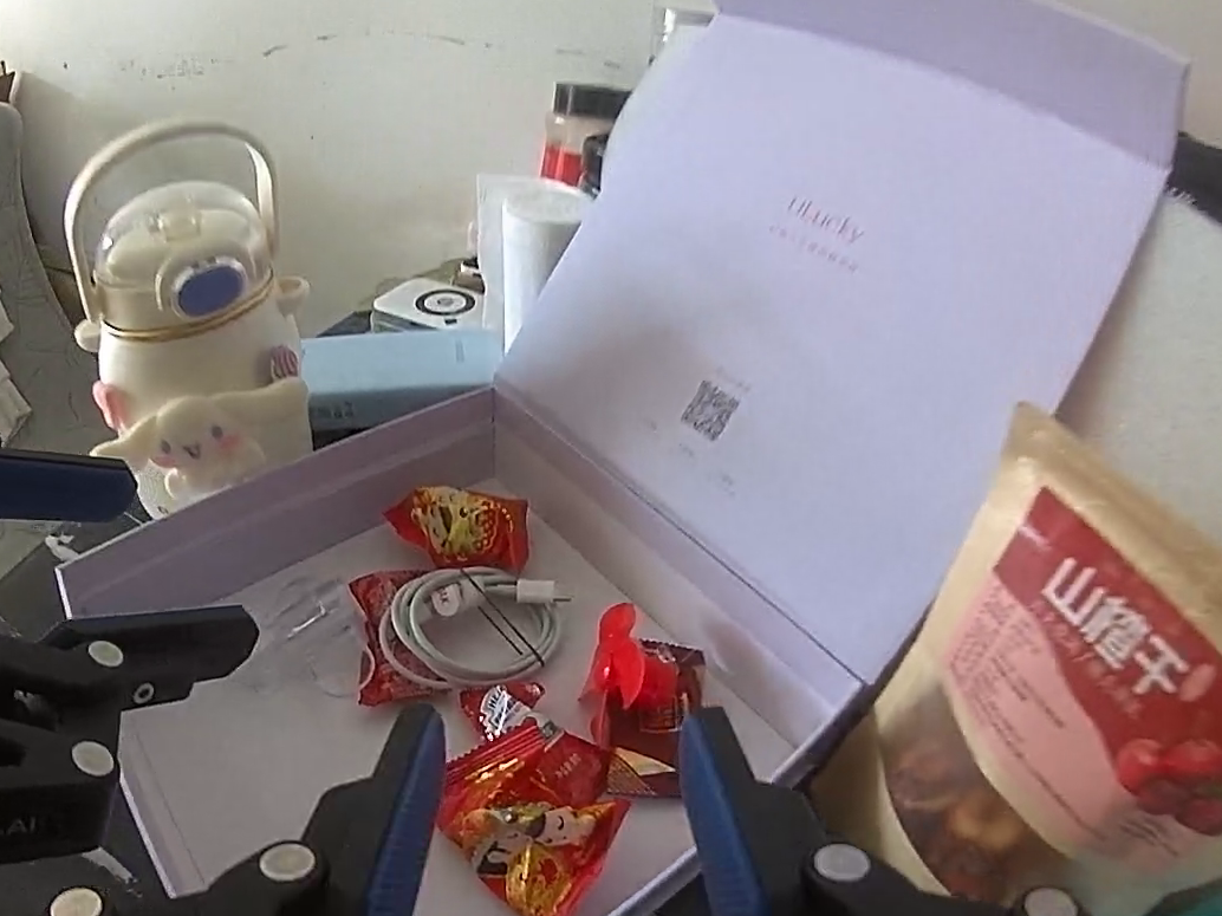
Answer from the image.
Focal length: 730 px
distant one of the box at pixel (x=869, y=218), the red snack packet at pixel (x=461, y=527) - the red snack packet
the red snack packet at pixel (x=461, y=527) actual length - 6.4 centimeters
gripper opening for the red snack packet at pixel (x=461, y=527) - 3.4 centimeters
